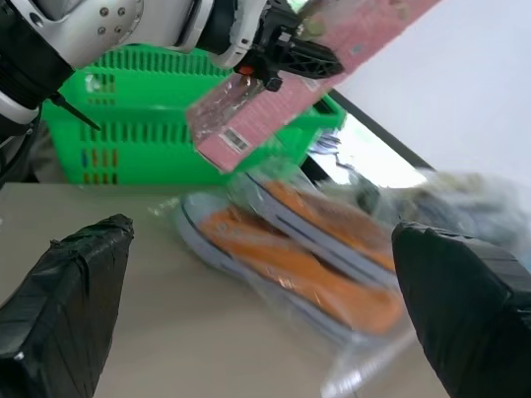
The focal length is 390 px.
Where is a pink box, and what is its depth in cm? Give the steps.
Pixel: (373, 22)
Endpoints: (302, 12), (351, 73)
Size in pixels = √((351 − 302)² + (73 − 12)²) = 78 px
Actual size ≈ 6.4 cm
Depth = focal length × actual size / size in pixels = 390 × 6.4 / 78 = 32.0 cm
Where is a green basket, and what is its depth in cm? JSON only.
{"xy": [157, 126], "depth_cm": 46.4}
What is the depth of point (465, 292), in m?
0.07
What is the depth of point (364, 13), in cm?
28.8
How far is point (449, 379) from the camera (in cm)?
7.6
